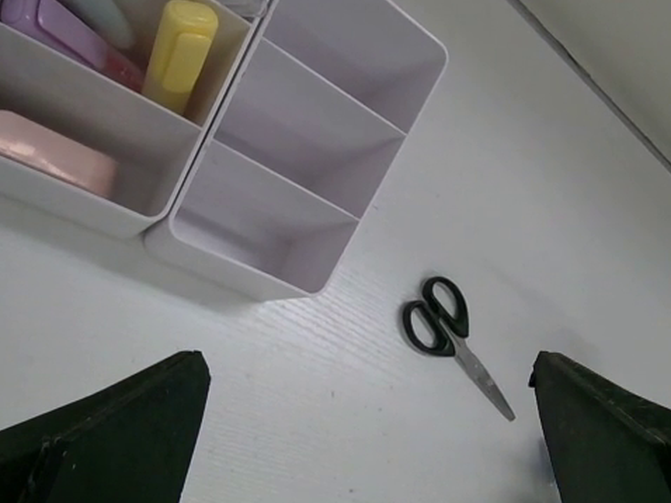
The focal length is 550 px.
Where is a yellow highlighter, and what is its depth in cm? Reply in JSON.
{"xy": [180, 54], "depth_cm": 24.5}
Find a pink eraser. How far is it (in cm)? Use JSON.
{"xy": [44, 152], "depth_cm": 26.8}
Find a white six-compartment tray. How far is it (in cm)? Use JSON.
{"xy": [240, 267], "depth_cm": 30.0}
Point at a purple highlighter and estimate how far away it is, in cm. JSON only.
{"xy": [58, 21], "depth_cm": 23.6}
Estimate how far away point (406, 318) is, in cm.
43.6
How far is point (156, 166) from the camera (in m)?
0.314
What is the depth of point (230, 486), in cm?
35.4
